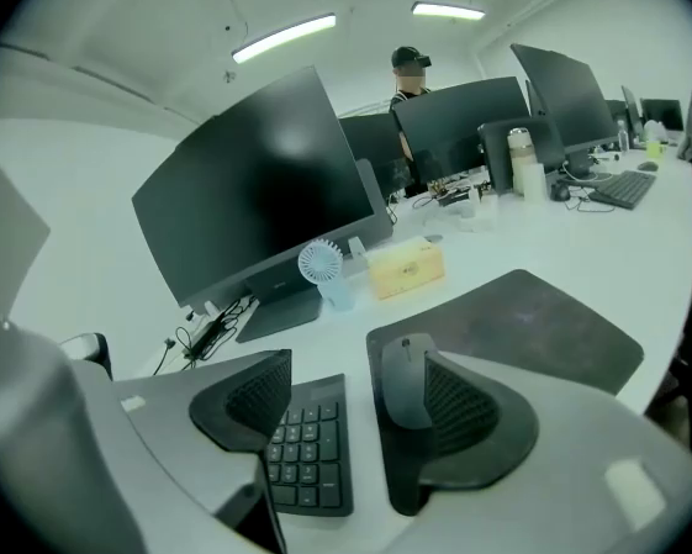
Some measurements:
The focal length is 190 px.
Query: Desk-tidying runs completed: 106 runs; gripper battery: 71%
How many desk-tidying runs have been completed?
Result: 106 runs
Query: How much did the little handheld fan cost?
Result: Can't tell from the photo.
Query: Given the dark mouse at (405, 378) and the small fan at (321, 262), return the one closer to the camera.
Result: The dark mouse
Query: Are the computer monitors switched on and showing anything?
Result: No, their screens are dark.
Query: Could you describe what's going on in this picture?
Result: A gripper with two dark textured fingertips hovers over a white office desk with monitors, keyboards, mice, a small light blue fan and a yellow box, while a person in a dark cap stands behind the screens.
